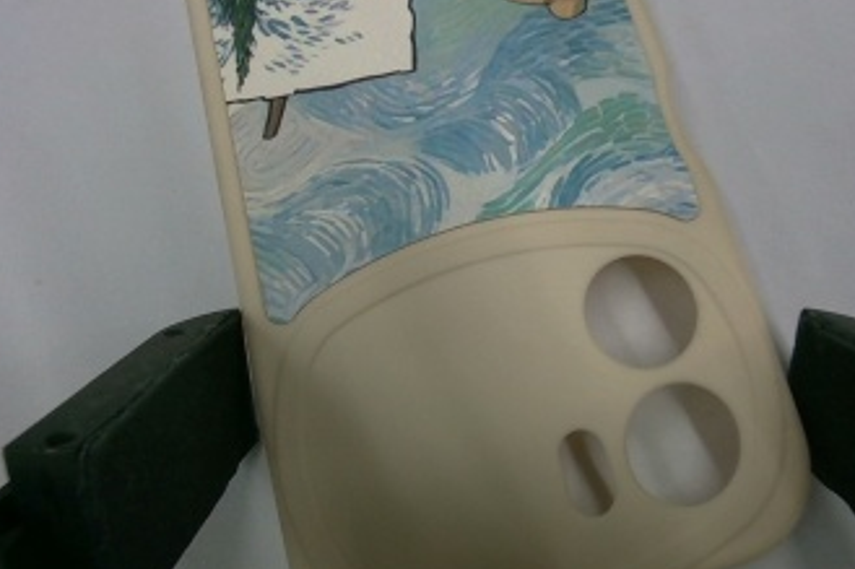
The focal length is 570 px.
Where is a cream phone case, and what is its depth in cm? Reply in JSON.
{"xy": [534, 455], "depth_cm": 8.4}
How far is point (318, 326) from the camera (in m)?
0.089
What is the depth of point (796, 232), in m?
0.104
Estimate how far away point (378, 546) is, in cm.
8.4
